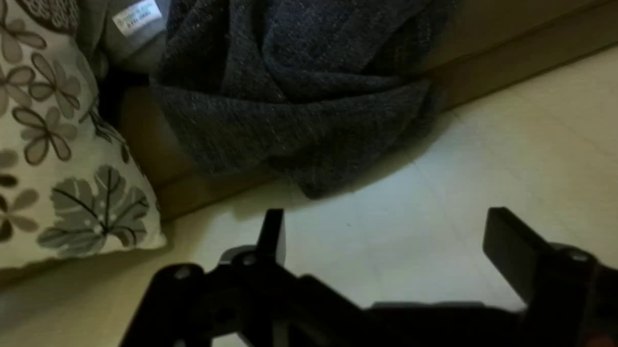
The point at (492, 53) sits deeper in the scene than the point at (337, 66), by 0.076 m.
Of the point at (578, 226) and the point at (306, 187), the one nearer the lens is the point at (578, 226).
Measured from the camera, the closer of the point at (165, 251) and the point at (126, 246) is the point at (126, 246).
